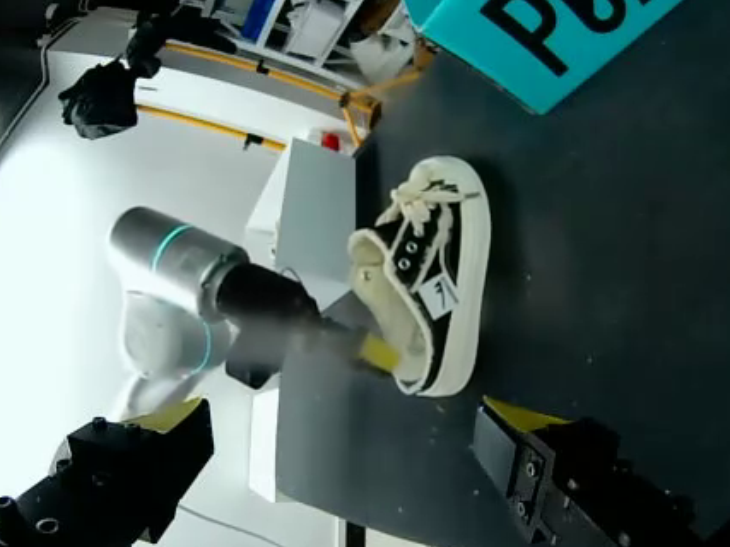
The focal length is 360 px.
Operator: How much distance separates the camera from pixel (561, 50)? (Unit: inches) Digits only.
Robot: 9.3
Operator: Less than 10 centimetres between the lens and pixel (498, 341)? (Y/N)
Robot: N
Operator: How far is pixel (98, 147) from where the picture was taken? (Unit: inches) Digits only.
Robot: 63.6
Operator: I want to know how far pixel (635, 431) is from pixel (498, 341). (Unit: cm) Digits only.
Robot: 15.5
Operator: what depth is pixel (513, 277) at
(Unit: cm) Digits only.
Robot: 31.2
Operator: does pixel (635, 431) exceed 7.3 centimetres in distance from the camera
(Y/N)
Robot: Y
